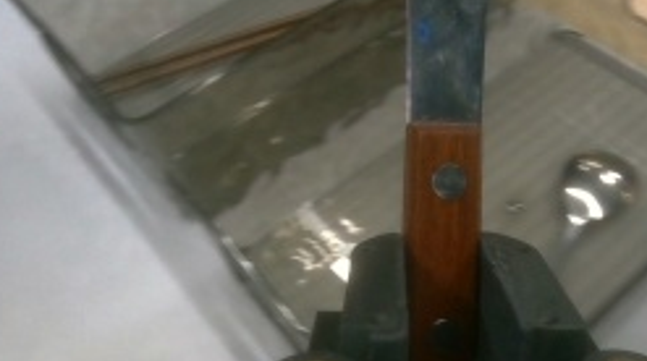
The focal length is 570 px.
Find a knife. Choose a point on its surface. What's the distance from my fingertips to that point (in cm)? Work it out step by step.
Where the fingertips would meet: pixel (434, 274), depth ≈ 11.2 cm
Knife: pixel (433, 239), depth ≈ 8.7 cm
Forward = object depth - fingertip depth = 8.7 - 11.2 = -2.5 cm
Right of the fingertips ≈ -0.2 cm
Down from the fingertips ≈ -0.7 cm
Straight-line distance = sqrt(forward^2 + right^2 + down^2) = sqrt((-2.5)^2 + (-0.2)^2 + (-0.7)^2) = 2.6 cm
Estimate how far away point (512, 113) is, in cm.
32.5
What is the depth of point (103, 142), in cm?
33.5
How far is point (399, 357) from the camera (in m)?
0.069
